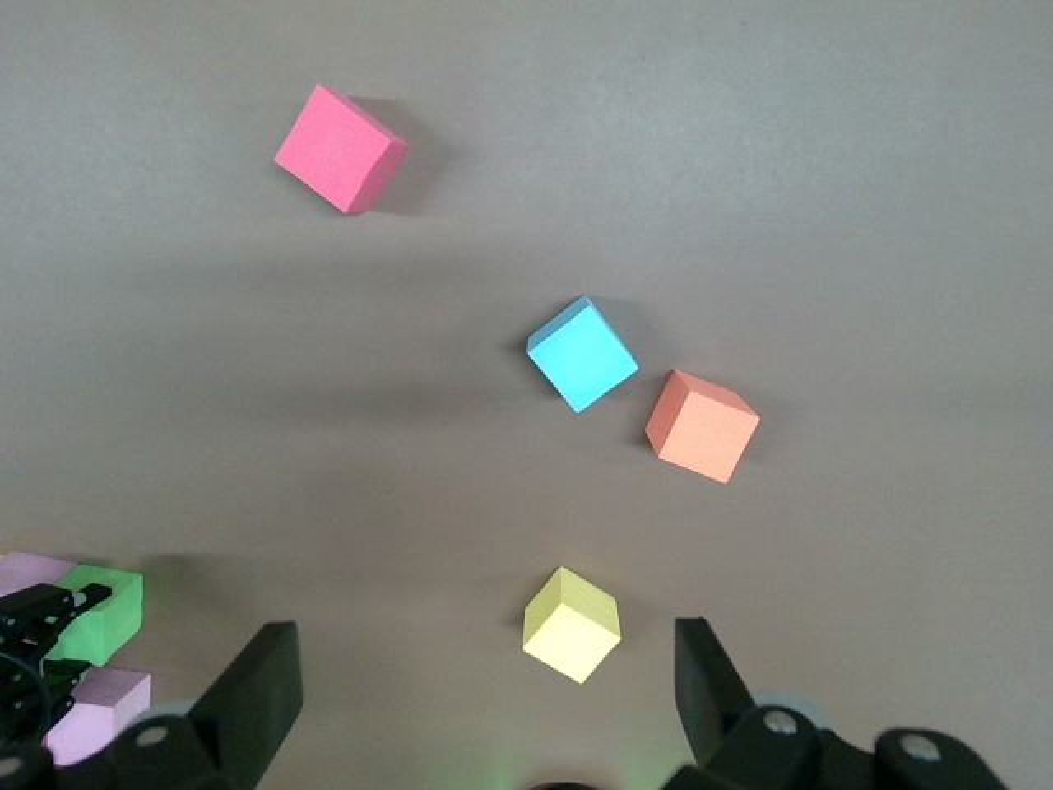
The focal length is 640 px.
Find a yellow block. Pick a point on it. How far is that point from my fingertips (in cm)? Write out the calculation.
Where the fingertips would meet: at (488, 629), depth ≈ 16.4 cm
Yellow block: at (571, 632), depth ≈ 54.4 cm
Forward = object depth - fingertip depth = 54.4 - 16.4 = 38.0 cm
Right of the fingertips ≈ 4.6 cm
Down from the fingertips ≈ 14.2 cm
Distance = √(forward² + right² + down²) = √(38.0² + 4.6² + 14.2²) = 40.8 cm
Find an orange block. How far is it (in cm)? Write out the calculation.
Location: (700, 427)
Edges: (657, 406), (745, 448)
Size in the image = √((745 - 657)² + (448 - 406)²) = 98 px
True size ≈ 7.6 cm
Distance = focal length · true size / size in the image = 640 · 7.6 / 98 = 49.6 cm
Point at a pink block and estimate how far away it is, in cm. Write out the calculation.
Location: (338, 148)
Edges: (314, 190), (366, 112)
Size in the image = √((366 - 314)² + (190 - 112)²) = 94 px
True size ≈ 6.4 cm
Distance = focal length · true size / size in the image = 640 · 6.4 / 94 = 43.6 cm
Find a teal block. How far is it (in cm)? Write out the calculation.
Location: (576, 349)
Edges: (548, 379), (613, 330)
Size in the image = √((613 - 548)² + (379 - 330)²) = 81 px
True size ≈ 5.9 cm
Distance = focal length · true size / size in the image = 640 · 5.9 / 81 = 46.6 cm
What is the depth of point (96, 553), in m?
0.601
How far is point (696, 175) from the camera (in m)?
0.485
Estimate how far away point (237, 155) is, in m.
0.490
